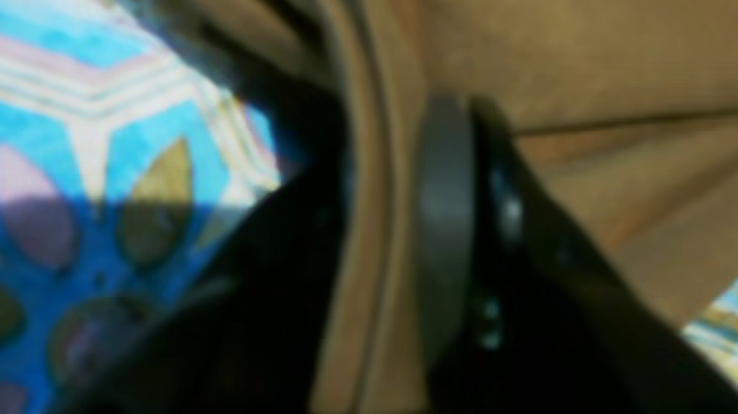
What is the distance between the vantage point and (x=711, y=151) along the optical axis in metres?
0.129

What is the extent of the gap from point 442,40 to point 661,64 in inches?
1.62

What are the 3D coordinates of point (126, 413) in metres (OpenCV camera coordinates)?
(-0.021, 0.018, 0.065)

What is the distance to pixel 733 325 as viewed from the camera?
0.144 metres

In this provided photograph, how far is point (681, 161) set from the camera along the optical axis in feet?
0.417

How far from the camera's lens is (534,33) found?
0.377 feet

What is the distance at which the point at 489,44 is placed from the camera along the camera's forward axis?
11.3 cm

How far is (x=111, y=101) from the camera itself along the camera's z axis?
0.353ft

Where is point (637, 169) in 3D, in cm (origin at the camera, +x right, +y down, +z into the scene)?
(4.9, -0.7, 12.5)

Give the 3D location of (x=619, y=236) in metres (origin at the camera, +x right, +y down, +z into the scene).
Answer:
(0.045, 0.005, 0.124)

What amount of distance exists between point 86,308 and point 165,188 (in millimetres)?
22

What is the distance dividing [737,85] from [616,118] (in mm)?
25

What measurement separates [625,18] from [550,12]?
15 mm

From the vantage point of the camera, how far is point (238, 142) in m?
0.113

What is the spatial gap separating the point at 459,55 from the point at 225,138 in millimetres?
39

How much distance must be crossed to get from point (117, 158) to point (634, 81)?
0.281 ft

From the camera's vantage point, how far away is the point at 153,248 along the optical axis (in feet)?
0.368

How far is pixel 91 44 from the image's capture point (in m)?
0.106
